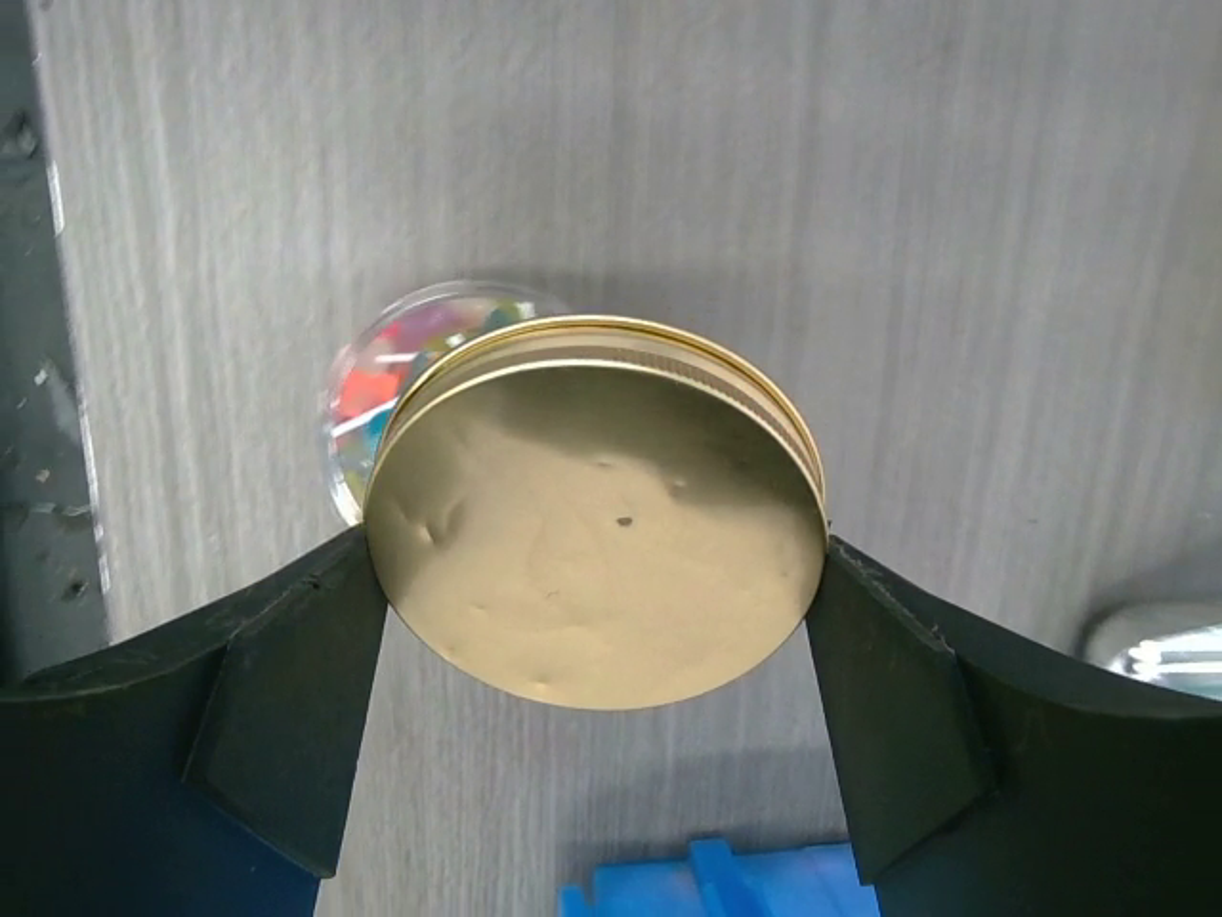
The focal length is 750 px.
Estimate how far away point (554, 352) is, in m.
0.116
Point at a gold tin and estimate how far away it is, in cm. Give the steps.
Position in the image: (596, 520)
Opposite edges: (376, 457), (821, 568)
Span in the image = sqrt((821 - 376)^2 + (568 - 457)^2) = 459 px
True span: about 7.7 cm
Depth = focal length * true span / span in the image = 750 * 7.7 / 459 = 12.6 cm
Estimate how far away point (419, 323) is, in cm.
19.8
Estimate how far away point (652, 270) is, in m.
0.250
